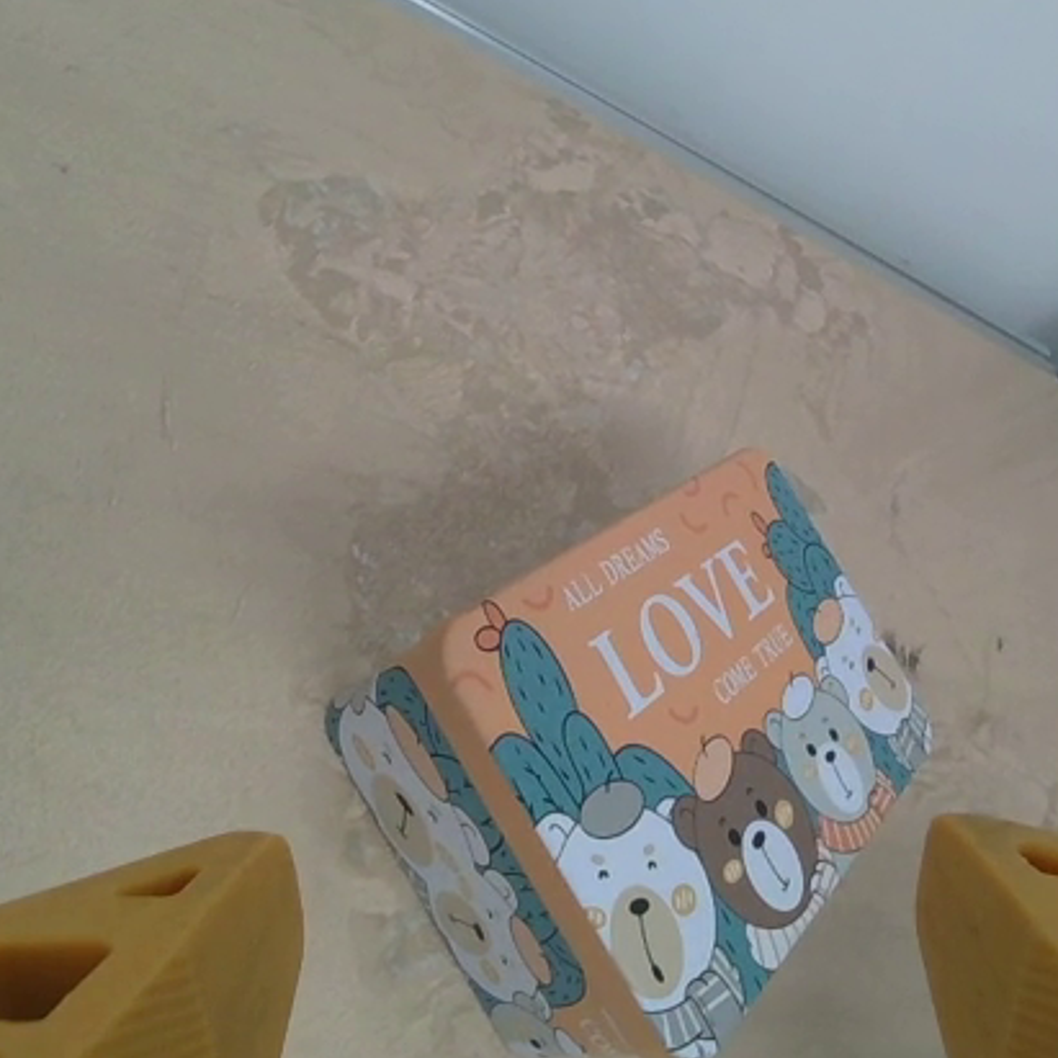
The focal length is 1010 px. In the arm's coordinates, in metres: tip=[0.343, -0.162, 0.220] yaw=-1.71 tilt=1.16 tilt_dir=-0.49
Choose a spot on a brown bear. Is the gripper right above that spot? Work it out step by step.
Brown bear: at (747, 817)
Spot straight below the gripper: (40, 1031)
Error right in the picture ≈ 0.157 m
Error up in the picture ≈ 0.061 m
Picture right, in the arm's axes = (cos(yaw), sin(yaw)) = (cos(-1.71), sin(-1.71)) = (-0.139, -0.990)
Picture up, in the arm's axes = (-sin(yaw), cos(yaw)) = (0.990, -0.139)
Move = error right × picture right + error up × picture up = 0.157 × (-0.139, -0.990) + 0.061 × (0.990, -0.139) = (0.039, -0.164) m
Goal = tip + move = (0.343, -0.162) + (0.039, -0.164) = (0.382, -0.326) m
Length of the move = √(0.039² + (-0.164)²) = 0.169 m
Lined up (within 0.02 m)? 0.169 ≥ 0.02, so no
